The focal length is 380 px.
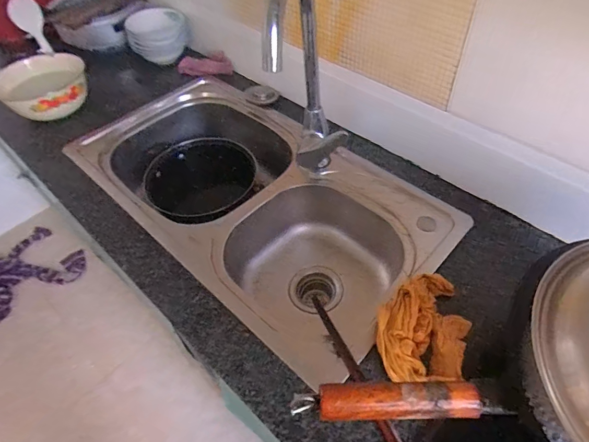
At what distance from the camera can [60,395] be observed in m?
1.295

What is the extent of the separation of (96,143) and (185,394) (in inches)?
33.60

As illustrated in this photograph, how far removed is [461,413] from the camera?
0.338 metres

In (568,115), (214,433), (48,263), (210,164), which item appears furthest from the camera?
(48,263)

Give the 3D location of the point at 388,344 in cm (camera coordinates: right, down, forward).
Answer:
(12.9, 16.8, 51.6)

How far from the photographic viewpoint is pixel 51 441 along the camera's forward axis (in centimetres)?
119.7

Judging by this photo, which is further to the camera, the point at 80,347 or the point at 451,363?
the point at 80,347

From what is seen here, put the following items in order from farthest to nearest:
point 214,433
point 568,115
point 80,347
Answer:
point 80,347
point 214,433
point 568,115

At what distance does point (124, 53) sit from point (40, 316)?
997 millimetres

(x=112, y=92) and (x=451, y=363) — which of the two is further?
(x=112, y=92)

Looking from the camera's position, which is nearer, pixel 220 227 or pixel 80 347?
pixel 220 227

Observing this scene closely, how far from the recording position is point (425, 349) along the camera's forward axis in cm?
52.6

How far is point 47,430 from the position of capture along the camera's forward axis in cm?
121.9

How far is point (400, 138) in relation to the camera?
2.536 ft

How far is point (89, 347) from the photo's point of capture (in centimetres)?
140.8

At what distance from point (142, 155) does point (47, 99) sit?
21.2cm

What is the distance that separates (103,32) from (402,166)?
0.853m

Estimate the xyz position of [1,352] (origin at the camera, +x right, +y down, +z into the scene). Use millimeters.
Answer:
(-995, 448, 1362)

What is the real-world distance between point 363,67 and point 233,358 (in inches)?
23.00

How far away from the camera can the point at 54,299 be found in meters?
1.482

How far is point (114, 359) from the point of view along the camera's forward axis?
1377 millimetres

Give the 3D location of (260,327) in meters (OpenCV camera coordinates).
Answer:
(-0.051, 0.164, 0.595)

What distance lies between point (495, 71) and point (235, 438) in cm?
116.3
